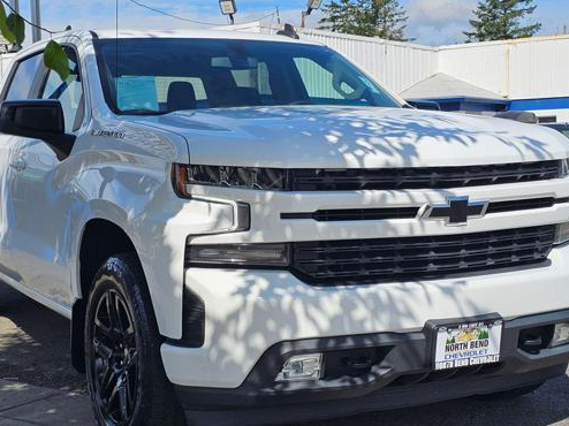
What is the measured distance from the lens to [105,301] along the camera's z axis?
4.25 metres

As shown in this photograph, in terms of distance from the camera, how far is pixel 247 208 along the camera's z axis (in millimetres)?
3570

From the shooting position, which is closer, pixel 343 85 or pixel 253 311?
pixel 253 311

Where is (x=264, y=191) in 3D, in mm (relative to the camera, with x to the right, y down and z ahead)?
(-78, -83, 3564)

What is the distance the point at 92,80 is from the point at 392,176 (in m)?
1.95

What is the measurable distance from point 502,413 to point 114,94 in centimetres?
262

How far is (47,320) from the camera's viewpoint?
762cm

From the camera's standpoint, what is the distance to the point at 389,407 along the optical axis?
381cm

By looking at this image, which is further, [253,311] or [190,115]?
[190,115]

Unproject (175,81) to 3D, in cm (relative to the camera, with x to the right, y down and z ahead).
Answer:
(-60, -72, 502)

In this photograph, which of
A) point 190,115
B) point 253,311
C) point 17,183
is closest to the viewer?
point 253,311

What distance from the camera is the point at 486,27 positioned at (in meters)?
79.2

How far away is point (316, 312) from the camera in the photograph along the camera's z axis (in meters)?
3.52

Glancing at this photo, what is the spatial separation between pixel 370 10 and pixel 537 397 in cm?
7531

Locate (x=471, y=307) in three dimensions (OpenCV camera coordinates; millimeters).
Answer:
(764, 388, 3775)

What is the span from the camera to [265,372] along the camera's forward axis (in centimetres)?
354

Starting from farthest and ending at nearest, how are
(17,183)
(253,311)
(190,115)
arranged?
(17,183) > (190,115) > (253,311)

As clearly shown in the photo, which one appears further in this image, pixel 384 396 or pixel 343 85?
pixel 343 85

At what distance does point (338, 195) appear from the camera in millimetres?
3598

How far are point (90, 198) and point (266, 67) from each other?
1562 millimetres

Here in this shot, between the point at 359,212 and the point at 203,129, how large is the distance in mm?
765

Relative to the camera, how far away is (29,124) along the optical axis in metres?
4.65

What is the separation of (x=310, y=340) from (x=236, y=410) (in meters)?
0.44
